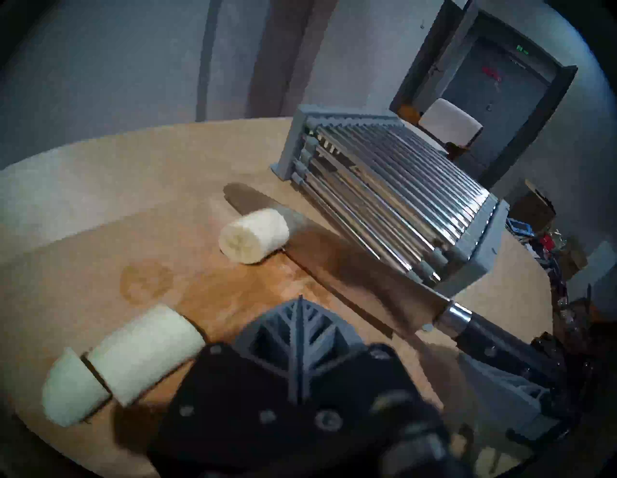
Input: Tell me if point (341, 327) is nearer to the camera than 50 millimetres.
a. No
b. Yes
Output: a
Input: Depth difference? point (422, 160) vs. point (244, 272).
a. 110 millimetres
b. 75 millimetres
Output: a
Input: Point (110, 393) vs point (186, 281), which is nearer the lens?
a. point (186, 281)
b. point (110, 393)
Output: b
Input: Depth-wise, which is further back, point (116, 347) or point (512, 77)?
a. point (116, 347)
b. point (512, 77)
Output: b
